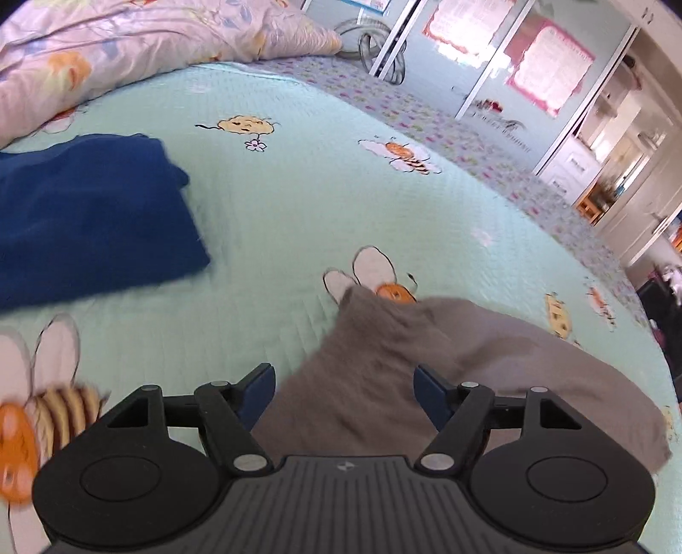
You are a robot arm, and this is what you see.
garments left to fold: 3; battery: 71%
Camera distance of the folded dark-blue garment at pixel (x=85, y=213)? (in cm) 17.3 cm.
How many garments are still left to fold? There are 3 garments left to fold.
Along the camera's depth axis, how much farther is the point at (x=509, y=133) than the point at (x=232, y=259)? (in cm) My estimate is 159.4 cm.
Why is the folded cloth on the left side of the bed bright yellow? It's dark blue, not yellow.
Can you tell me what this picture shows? A black gripper is over a bed with a pale green, bee-patterned cover, where a greyish-brown piece of clothing and a folded dark-blue cloth are lying.
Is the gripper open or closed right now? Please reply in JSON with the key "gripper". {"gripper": "open"}
Looking at this photo, what's the depth of the grey soft-fabric trousers at pixel (x=384, y=367)? (in cm) The grey soft-fabric trousers at pixel (x=384, y=367) sit about 23.0 cm away.
